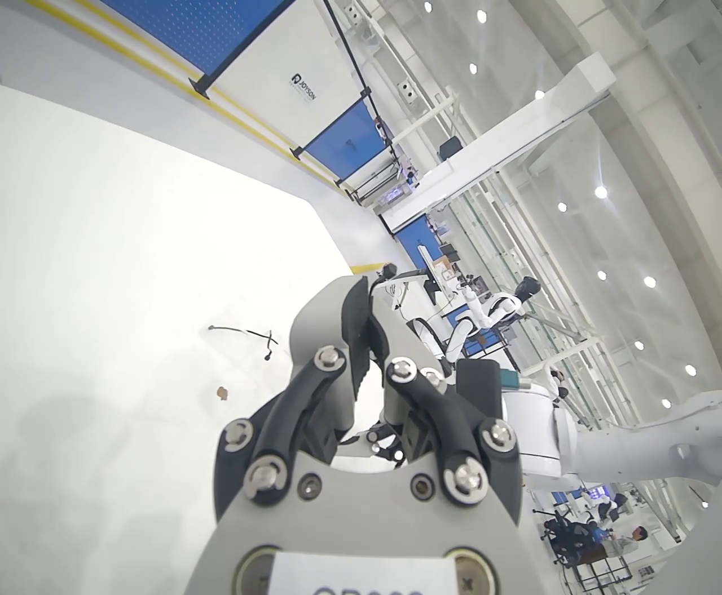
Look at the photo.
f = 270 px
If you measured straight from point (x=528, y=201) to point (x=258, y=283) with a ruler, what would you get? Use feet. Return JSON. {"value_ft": 19.6}
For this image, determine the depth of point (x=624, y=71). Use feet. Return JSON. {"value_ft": 8.8}
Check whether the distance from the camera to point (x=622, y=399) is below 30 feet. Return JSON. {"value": true}
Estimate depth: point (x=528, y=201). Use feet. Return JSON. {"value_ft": 16.7}
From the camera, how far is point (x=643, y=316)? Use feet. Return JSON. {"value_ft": 13.9}
